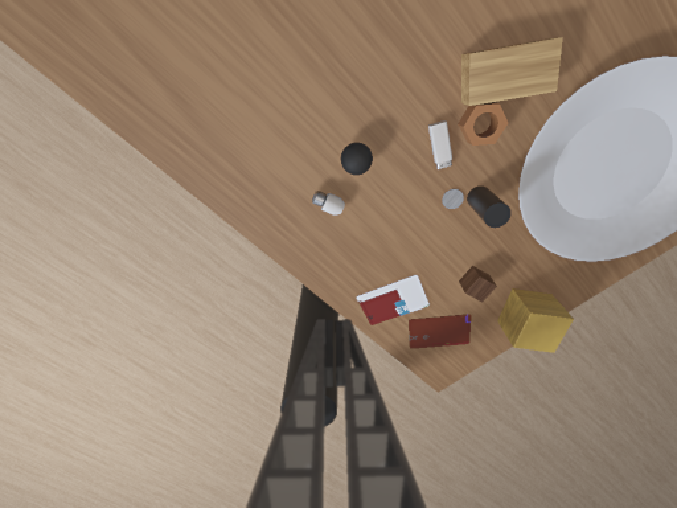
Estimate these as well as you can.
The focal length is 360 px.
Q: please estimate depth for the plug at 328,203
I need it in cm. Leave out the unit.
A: 40.1
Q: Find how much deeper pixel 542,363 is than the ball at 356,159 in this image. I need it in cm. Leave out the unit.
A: 101.0
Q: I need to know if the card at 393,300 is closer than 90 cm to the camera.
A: yes
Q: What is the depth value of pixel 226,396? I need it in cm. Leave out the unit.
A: 147.8
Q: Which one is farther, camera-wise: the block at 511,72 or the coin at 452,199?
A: coin
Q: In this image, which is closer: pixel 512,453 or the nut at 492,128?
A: nut at 492,128
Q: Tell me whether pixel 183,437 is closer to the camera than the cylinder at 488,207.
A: no
